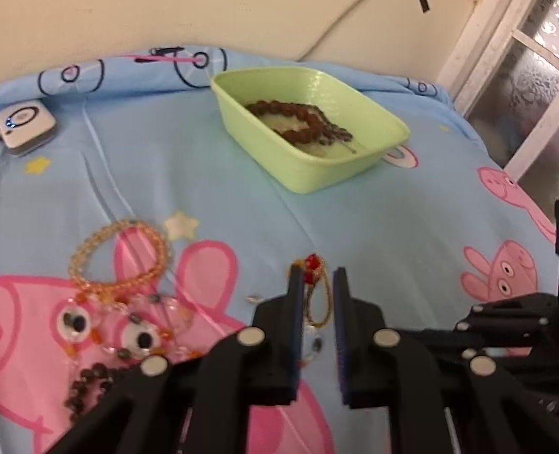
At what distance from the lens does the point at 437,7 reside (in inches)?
16.65

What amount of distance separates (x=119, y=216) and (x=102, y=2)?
0.24 metres

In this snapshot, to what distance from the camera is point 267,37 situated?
14.50 inches

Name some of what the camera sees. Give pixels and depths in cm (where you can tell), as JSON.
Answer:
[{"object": "light green tray", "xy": [261, 137], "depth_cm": 25.3}, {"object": "red bead", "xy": [312, 261]}, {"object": "amber bead bracelet", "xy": [119, 258]}, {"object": "brown bead string", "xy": [303, 115]}, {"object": "blue cartoon-pig sheet", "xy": [412, 239], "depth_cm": 27.5}, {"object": "dark bead string", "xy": [84, 386]}]

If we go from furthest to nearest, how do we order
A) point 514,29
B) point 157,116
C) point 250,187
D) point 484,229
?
point 514,29, point 484,229, point 157,116, point 250,187

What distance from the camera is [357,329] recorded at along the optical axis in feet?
0.27

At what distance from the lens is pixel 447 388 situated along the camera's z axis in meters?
0.06

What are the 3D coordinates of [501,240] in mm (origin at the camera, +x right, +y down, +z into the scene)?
(271, 21, 314)

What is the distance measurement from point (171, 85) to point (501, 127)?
0.67 m

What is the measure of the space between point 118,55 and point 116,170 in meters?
0.15

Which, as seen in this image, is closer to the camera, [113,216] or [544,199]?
[113,216]

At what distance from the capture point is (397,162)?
361 millimetres

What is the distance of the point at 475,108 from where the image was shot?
1.942 feet

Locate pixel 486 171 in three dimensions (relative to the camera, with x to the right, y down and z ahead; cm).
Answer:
(33.4, -8.7, 42.1)

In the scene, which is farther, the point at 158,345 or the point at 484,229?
the point at 484,229

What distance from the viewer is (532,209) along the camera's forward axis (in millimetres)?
393

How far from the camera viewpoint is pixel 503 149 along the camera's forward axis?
0.56m

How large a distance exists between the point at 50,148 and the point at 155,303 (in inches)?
7.56
